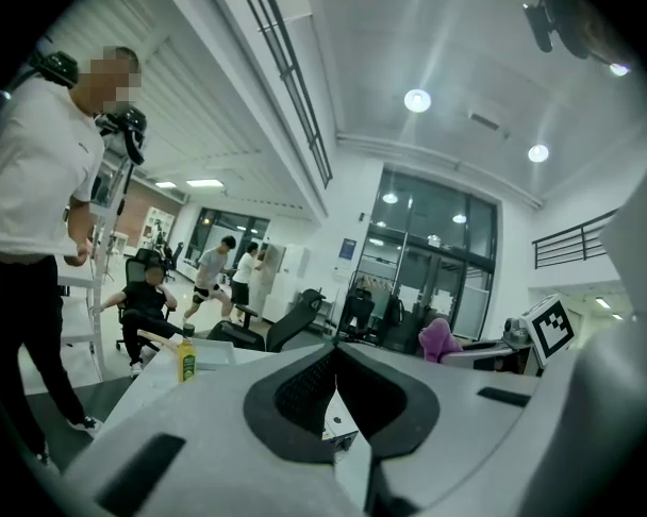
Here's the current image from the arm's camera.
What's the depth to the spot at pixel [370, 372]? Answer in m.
Approx. 0.071 metres.
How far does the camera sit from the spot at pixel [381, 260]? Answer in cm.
Approx. 353.0 centimetres.
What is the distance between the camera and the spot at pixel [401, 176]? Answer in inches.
Approx. 154.6 inches.
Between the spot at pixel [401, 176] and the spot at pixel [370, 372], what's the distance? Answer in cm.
Approx. 500.0 centimetres.
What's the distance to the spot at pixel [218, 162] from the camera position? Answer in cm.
Approx. 229.6 centimetres.
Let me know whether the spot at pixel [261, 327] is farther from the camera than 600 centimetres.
No.
